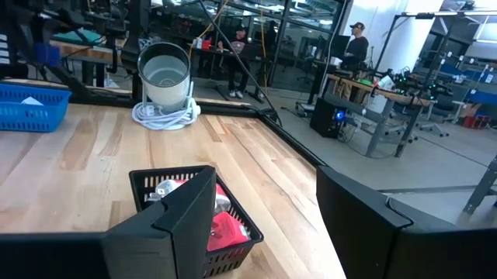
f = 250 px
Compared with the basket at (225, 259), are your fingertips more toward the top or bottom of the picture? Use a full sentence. The fingertips are closer to the top edge than the basket at (225, 259).
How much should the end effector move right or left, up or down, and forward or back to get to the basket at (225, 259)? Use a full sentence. In the end effector's own frame, reaching the basket at (225, 259) takes a move of 3.3 centimetres left, 14.7 centimetres down and 9.9 centimetres forward.
